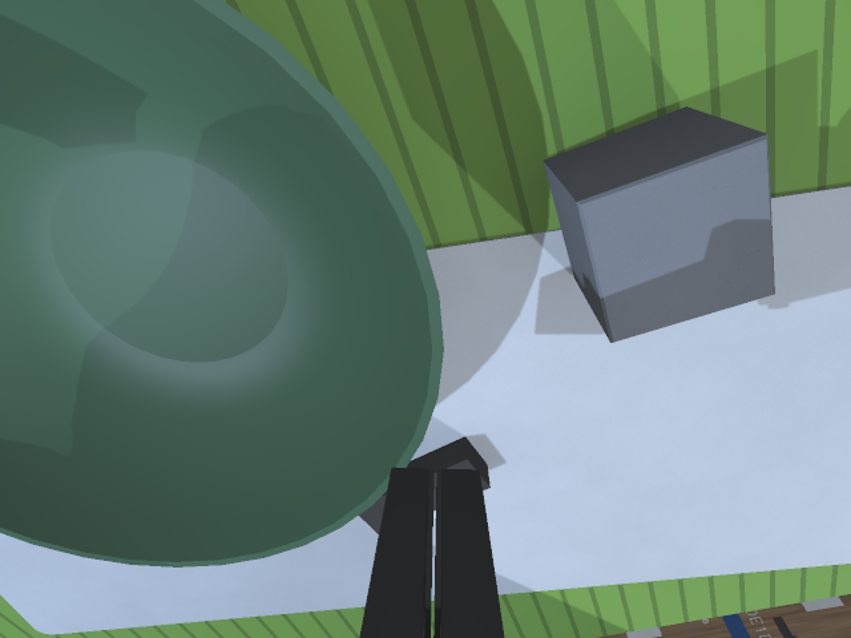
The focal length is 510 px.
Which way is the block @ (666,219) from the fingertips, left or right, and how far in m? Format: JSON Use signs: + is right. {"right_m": 0.055}
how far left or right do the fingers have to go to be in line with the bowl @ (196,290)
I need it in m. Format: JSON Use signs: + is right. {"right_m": -0.085}
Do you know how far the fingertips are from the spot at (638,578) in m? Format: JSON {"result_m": 0.199}
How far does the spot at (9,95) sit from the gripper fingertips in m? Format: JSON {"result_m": 0.156}
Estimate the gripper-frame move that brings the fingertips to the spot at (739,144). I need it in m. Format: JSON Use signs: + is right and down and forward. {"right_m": 0.068, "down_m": -0.082, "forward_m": 0.029}
